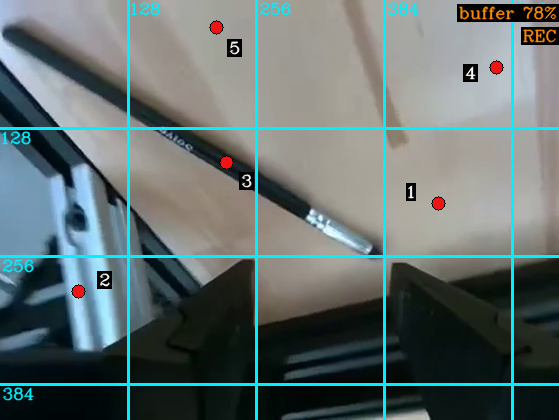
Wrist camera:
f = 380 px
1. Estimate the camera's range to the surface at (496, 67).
Around 10.8 cm.
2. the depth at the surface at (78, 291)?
Around 12.3 cm.
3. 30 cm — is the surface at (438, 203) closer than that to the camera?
Yep.
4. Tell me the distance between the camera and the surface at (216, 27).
Around 10.6 cm.
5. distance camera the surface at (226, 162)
Around 13.3 cm.
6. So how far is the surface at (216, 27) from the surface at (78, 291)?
Around 9.2 cm.
